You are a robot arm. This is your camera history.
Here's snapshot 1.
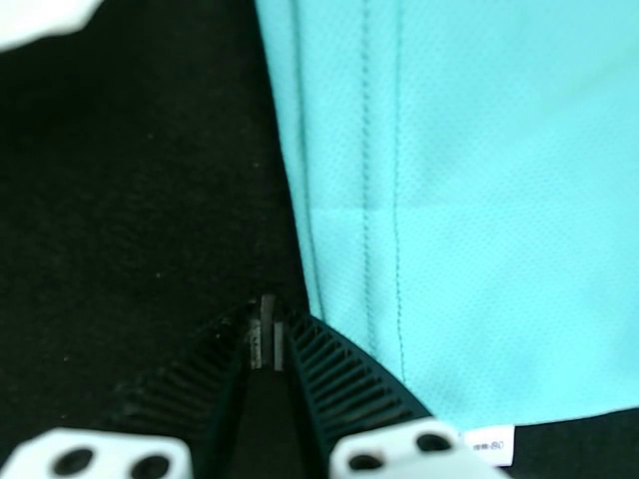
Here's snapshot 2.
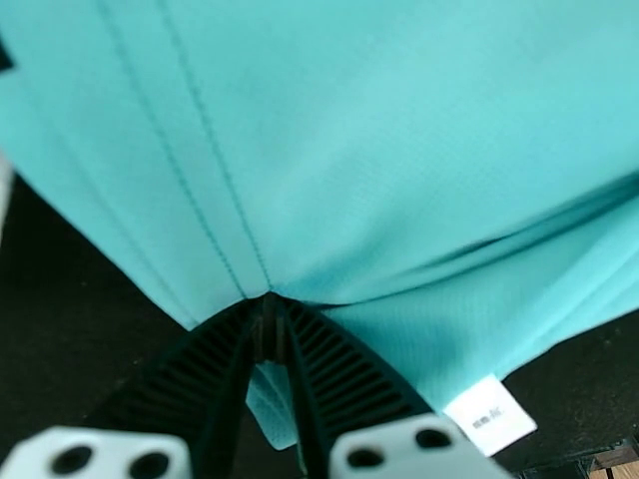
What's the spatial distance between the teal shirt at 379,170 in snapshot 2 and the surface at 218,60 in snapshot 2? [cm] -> The distance is about 4.4cm.
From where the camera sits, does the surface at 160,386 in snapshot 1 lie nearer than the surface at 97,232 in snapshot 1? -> yes
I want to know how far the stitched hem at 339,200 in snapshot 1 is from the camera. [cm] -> The stitched hem at 339,200 in snapshot 1 sits about 13.9cm away.
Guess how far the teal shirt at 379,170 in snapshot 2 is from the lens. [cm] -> Somewhere near 10.8cm.
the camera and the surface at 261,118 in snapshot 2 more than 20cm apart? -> no
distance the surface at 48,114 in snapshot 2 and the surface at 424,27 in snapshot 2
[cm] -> Just about 7.6cm.
